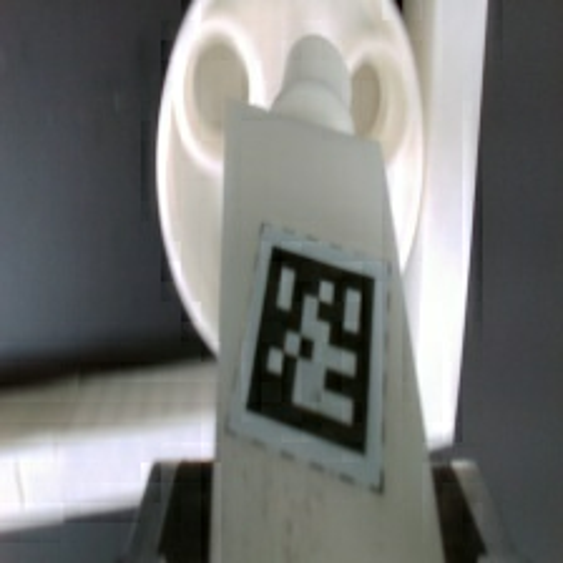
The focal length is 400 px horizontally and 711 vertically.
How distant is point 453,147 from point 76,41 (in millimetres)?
152

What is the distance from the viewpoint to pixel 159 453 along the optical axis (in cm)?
16.5

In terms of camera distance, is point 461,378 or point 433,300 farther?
point 461,378

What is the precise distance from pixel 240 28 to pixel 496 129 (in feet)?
0.40

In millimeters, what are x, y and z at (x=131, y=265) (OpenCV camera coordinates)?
(-69, -3, 179)

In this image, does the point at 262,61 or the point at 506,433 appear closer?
the point at 262,61

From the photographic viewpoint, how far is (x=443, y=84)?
0.496ft

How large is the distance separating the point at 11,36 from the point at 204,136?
0.261 ft

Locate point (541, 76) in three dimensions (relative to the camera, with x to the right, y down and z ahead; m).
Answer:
(0.120, -0.053, 0.186)

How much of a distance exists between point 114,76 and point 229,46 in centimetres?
5.1

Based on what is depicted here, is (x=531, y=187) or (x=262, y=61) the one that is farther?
(x=531, y=187)

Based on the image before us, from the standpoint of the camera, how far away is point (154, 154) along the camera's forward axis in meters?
0.17

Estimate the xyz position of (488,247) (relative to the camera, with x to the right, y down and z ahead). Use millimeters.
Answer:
(101, -8, 198)

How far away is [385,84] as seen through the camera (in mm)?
162

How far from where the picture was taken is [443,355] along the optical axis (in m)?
0.17

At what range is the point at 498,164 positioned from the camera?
191mm

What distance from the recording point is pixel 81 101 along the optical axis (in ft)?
0.54

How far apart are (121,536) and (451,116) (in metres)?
0.19

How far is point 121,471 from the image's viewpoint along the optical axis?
163 millimetres

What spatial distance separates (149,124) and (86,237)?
4.0 centimetres

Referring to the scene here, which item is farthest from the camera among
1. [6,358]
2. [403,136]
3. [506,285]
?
[506,285]

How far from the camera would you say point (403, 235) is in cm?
15.9

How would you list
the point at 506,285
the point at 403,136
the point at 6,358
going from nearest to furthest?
the point at 403,136 < the point at 6,358 < the point at 506,285
